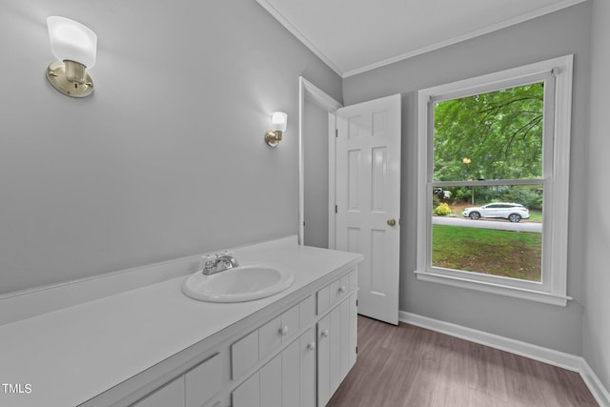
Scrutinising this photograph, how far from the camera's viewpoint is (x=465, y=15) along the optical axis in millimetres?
1809

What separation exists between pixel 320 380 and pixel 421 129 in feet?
6.85

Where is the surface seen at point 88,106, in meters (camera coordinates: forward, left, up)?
(0.91, 0.81, 0.36)

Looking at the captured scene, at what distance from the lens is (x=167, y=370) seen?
0.59 meters

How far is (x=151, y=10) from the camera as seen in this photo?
1.09 meters

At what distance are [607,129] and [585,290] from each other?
105 centimetres

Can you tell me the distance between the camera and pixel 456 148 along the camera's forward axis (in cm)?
217

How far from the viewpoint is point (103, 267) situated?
0.95 m

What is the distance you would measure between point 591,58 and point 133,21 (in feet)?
8.75

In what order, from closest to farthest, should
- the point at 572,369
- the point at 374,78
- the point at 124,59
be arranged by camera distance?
the point at 124,59 → the point at 572,369 → the point at 374,78

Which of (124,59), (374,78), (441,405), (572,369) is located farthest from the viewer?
(374,78)

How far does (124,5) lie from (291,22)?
1197 millimetres

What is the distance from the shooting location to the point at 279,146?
1784 millimetres

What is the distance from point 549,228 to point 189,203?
246cm

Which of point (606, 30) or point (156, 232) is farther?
point (606, 30)

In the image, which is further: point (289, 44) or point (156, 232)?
point (289, 44)

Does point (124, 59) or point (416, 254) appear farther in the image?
point (416, 254)

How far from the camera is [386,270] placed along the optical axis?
2318 millimetres

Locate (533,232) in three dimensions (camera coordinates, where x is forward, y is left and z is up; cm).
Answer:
(189, -176, -22)

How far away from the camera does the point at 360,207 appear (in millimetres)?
2453

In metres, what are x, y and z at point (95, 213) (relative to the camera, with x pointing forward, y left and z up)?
(0.94, 0.80, -0.04)

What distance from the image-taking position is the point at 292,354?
1.03 m

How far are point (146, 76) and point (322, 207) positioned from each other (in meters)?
2.15
